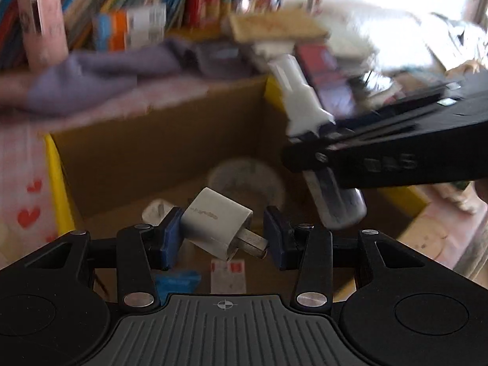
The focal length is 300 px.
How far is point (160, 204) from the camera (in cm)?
25.3
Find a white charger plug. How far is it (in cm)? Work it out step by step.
Position in the image: (215, 223)
Opposite edges: (213, 255), (239, 204)
Apparent size = sqrt((239 - 213)^2 + (255 - 204)^2) = 57 px
Real size ≈ 2.7 cm
Depth = focal length * real size / apparent size = 300 * 2.7 / 57 = 14.2 cm
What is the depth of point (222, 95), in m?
0.296
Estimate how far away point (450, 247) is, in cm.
27.9
